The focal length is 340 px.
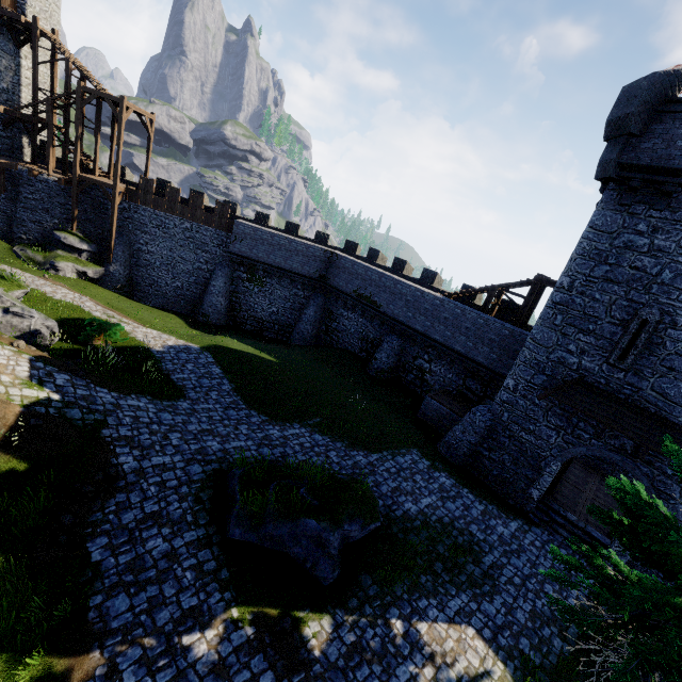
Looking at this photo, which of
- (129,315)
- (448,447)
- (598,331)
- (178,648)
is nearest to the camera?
(178,648)

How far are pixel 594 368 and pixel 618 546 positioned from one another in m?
6.89

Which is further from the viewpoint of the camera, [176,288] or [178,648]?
[176,288]

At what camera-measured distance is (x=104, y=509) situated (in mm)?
9172

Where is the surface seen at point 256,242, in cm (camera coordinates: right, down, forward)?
(-686, -798, 2759)

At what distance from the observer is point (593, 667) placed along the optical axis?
966cm

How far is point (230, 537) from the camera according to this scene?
9242mm

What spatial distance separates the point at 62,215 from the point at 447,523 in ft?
110

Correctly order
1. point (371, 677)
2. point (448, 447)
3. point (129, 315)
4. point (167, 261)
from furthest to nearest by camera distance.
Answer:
point (167, 261)
point (129, 315)
point (448, 447)
point (371, 677)

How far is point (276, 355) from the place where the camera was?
2191 cm

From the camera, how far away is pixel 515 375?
15.7 m

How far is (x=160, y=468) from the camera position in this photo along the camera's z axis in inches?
420

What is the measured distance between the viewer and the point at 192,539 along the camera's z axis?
921 cm

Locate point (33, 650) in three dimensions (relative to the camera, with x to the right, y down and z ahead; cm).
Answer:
(-570, 574, 632)

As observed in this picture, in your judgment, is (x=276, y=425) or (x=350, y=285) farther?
(x=350, y=285)

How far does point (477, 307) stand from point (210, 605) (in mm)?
21949

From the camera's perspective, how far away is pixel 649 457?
41.4ft

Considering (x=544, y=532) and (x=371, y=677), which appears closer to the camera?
(x=371, y=677)

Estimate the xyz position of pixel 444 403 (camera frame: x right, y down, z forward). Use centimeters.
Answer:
(598, 359, 1964)

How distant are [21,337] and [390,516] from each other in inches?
609

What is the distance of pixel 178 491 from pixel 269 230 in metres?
21.7

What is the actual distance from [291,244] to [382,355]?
1179cm

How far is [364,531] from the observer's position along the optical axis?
33.1 ft
